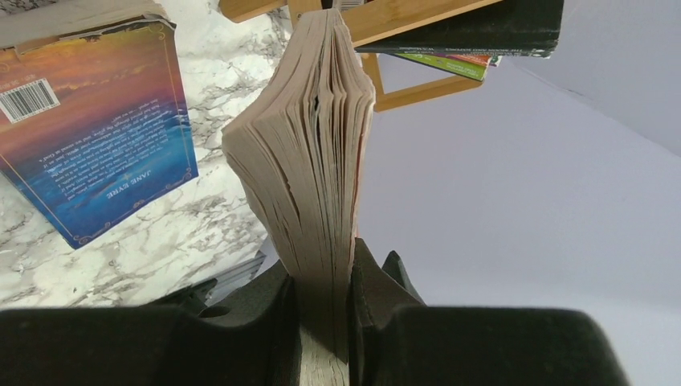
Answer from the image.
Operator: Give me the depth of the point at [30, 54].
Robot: 21.1cm
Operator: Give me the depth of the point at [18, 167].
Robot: 25.0cm
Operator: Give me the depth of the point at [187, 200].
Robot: 50.7cm
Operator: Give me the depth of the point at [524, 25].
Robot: 29.5cm
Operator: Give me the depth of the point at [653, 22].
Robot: 60.4cm
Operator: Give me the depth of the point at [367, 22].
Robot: 30.4cm
